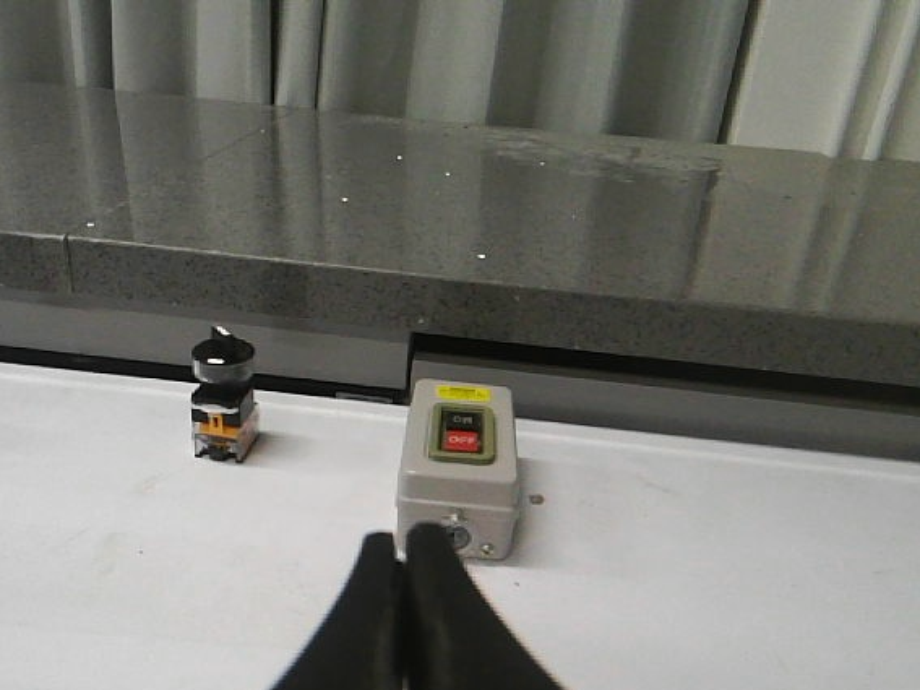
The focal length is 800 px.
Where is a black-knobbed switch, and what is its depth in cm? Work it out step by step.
Position in the image: (223, 395)
Opposite edges: (220, 326), (226, 459)
Size in the image = sqrt((226 - 220)^2 + (459 - 326)^2) = 133 px
Physical size ≈ 7.7 cm
Depth = focal length * physical size / size in the image = 800 * 7.7 / 133 = 46.3 cm
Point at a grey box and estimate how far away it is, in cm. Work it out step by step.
Position in the image: (456, 470)
Opposite edges: (399, 466), (519, 473)
Size in the image = sqrt((519 - 399)^2 + (473 - 466)^2) = 120 px
Physical size ≈ 5.7 cm
Depth = focal length * physical size / size in the image = 800 * 5.7 / 120 = 38.0 cm
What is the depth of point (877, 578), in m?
0.407
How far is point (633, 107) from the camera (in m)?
1.038
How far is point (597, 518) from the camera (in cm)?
43.7
